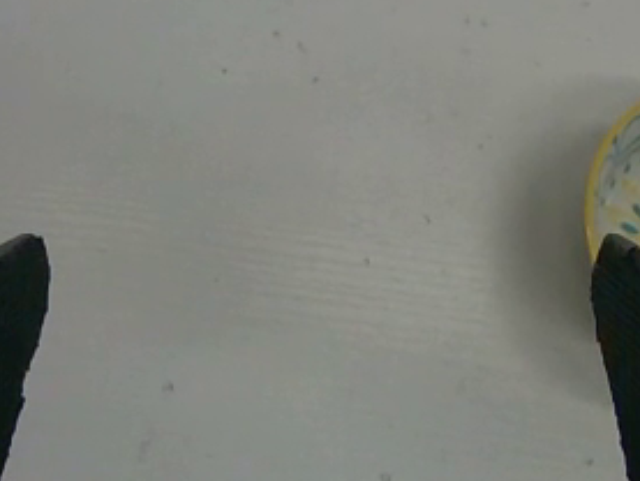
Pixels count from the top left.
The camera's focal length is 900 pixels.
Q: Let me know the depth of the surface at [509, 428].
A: 14.8 in
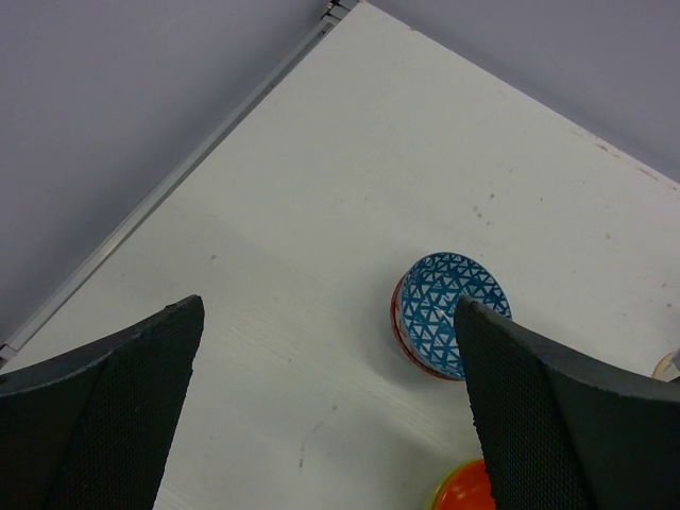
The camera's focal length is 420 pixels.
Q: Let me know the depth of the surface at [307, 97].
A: 21.0 in
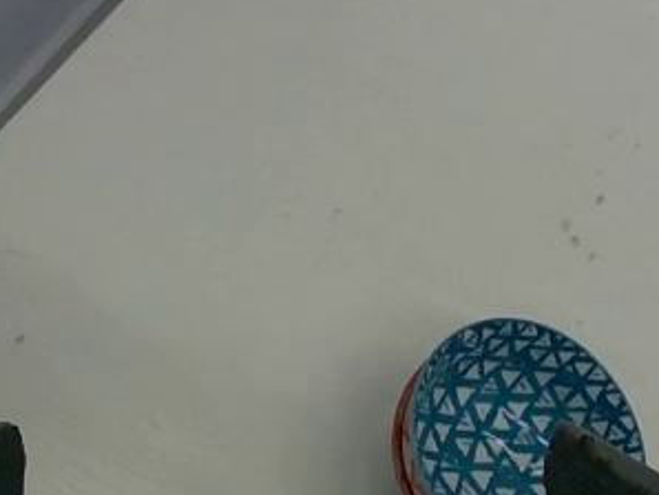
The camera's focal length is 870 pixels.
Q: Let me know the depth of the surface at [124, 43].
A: 20.4 in
